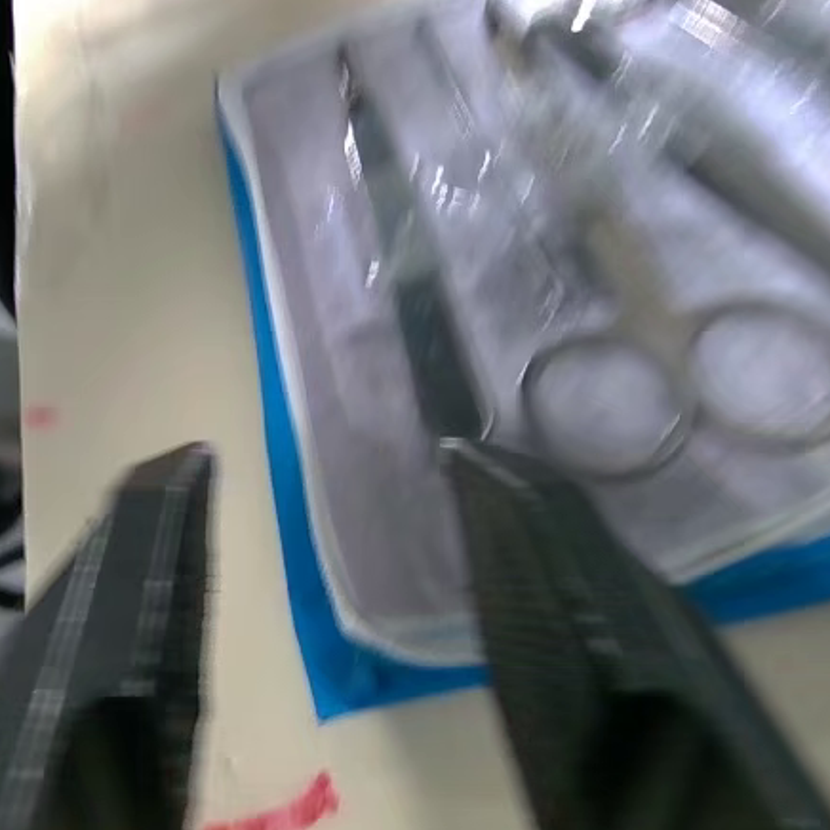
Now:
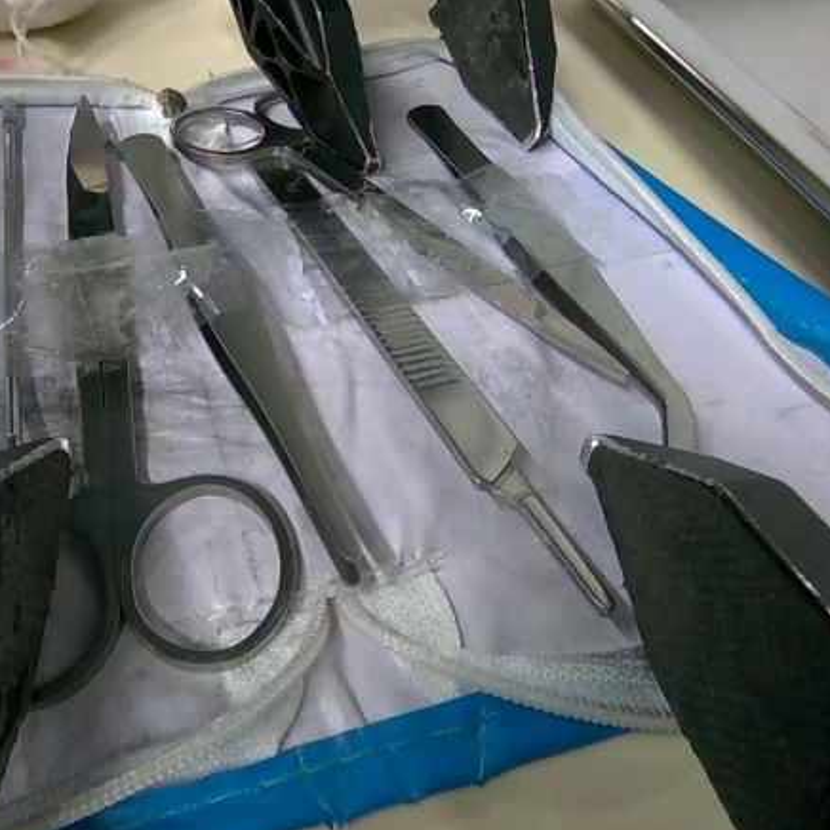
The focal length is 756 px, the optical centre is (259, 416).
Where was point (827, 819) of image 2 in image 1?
on the gripper
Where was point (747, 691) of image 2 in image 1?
on the gripper
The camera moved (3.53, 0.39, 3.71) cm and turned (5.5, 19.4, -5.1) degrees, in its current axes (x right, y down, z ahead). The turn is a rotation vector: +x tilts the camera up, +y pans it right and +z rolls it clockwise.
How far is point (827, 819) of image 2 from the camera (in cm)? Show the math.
Match in image 1: it moves with the camera, so can't triangulate
Estimated depth ≈ 5.9 cm
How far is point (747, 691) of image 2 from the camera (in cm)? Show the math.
Match in image 1: it moves with the camera, so can't triangulate
Estimated depth ≈ 6.8 cm
